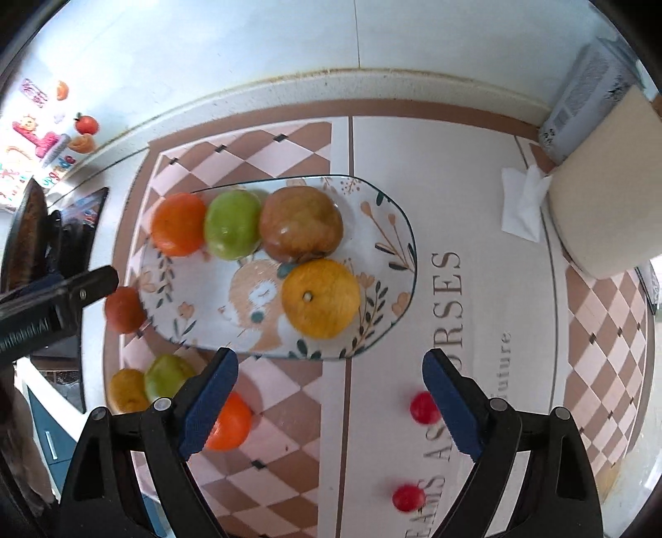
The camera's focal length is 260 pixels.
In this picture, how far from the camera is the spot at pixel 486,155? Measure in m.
0.233
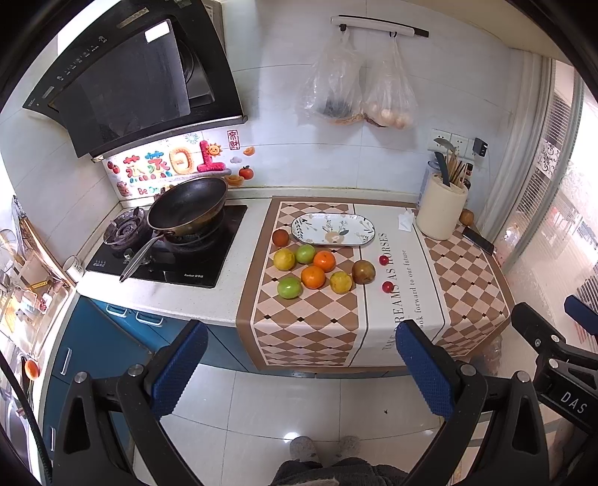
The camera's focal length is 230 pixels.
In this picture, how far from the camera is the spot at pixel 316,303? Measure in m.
0.584
